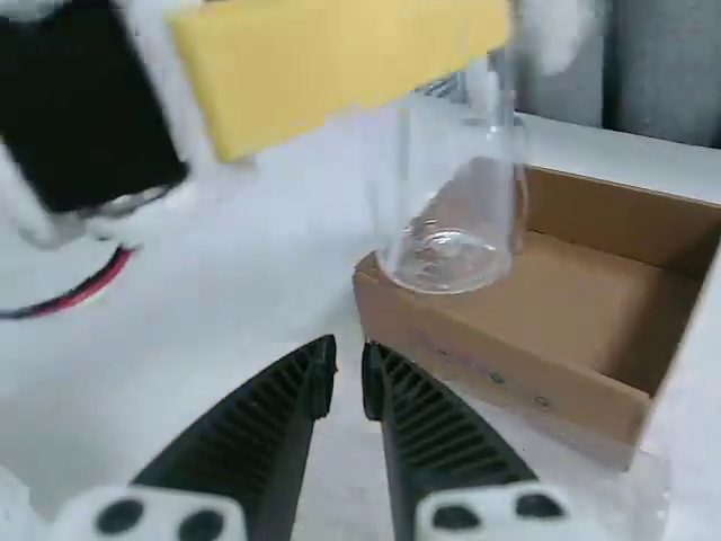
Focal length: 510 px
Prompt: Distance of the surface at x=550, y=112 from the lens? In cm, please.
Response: Depth: 53.9 cm.

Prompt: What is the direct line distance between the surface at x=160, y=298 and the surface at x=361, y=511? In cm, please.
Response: 23.4 cm

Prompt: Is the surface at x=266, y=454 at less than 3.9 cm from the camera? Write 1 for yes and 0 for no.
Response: 0

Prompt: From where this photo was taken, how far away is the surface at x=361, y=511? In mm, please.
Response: Its depth is about 242 mm.

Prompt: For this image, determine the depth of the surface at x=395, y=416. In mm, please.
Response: Depth: 103 mm.

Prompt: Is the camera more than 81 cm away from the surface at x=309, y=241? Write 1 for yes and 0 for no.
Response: 0

